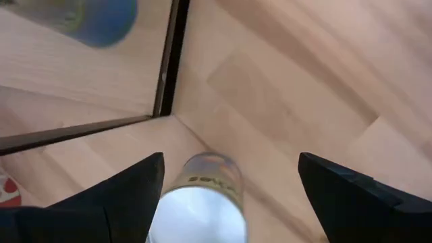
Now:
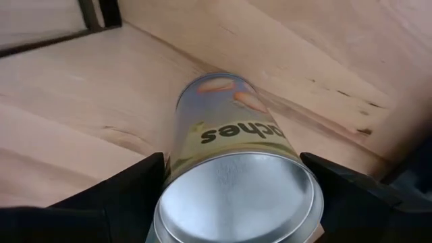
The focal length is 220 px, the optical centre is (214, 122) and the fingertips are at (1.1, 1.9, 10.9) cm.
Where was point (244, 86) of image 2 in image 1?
[230, 165]
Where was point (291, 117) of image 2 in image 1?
[265, 206]
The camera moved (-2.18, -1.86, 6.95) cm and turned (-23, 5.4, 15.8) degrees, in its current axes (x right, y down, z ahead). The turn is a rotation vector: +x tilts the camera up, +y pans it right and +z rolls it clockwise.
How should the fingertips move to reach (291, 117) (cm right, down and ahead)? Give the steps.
Same point in image 1: (265, 206)
Lens distortion: small
Without the rotation = (265, 206) rotated by (23, -5.4, -15.8) degrees = (249, 101)
Parallax in x = 249 − 291 = -42 px
Pixels from centre = 249 − 214 = 35 px
Depth = (focal length × move right − pixels from centre × move ahead) / parallax = (220 × (-2.18) − 35 × 6.95) / (-42) = (-479.6 − 243.25) / (-42) = -722.85 / (-42) = 17.2 cm
Right of the camera = (x − centre x) × depth / focal length = (291 − 214) × 17.2 / 220 = 6.0 cm
Down from the camera = (y − centre y) × depth / focal length = (117 − 122) × 17.2 / 220 = -0.4 cm
From the fingertips = (right, down, depth) − fingertips = (6.0, -0.4, 17.2) − (1.1, 1.9, 10.9) = (4.9, -2.3, 6.3) cm
Between the fingers? no
